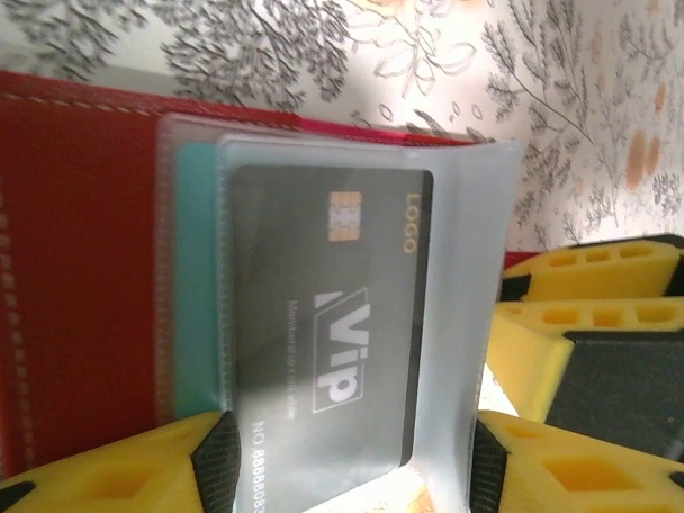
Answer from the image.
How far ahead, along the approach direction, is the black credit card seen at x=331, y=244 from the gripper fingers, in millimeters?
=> Still 27 millimeters.
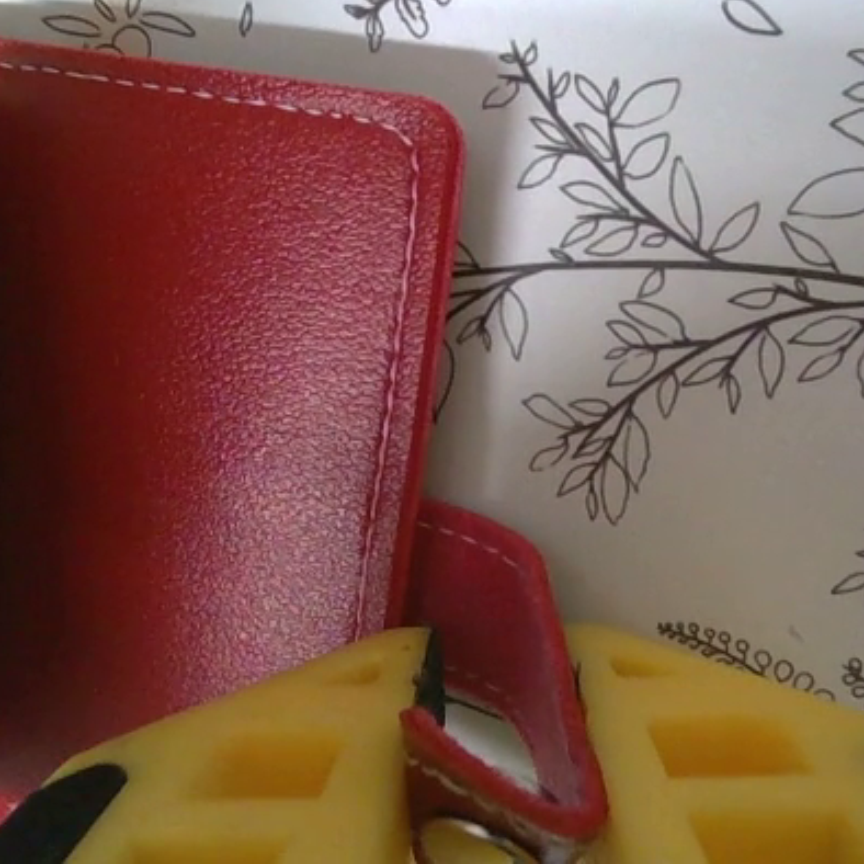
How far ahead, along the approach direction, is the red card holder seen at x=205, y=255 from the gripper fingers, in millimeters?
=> Still 15 millimeters.
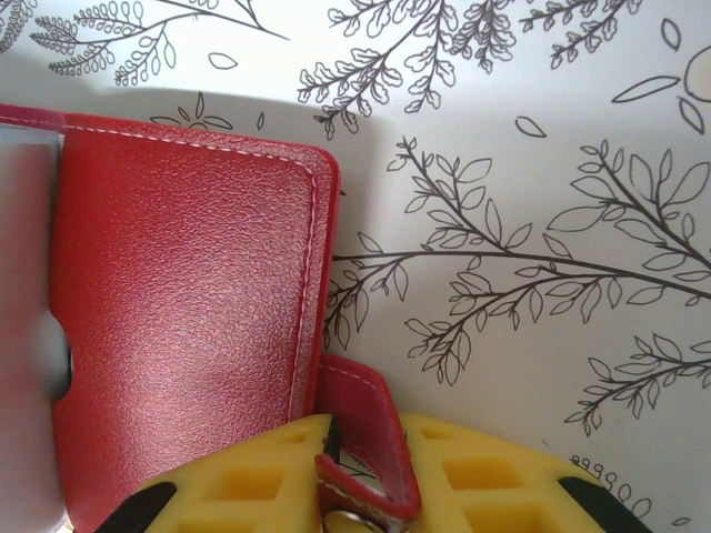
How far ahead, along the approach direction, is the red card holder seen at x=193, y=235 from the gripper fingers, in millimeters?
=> Still 10 millimeters.
